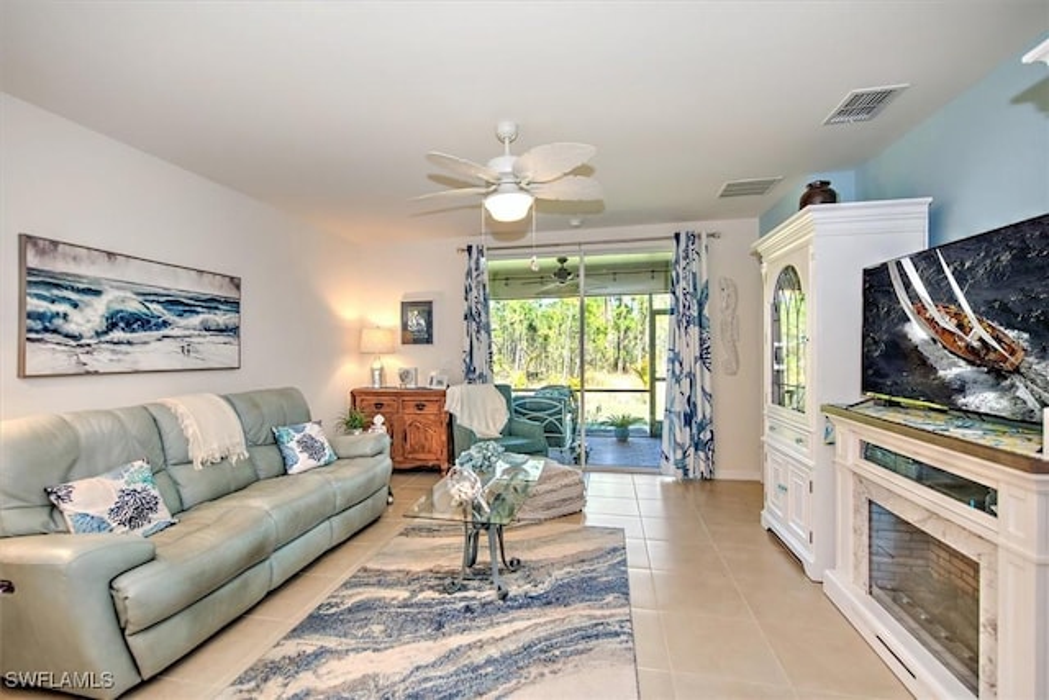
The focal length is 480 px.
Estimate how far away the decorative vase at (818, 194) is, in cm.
304.5
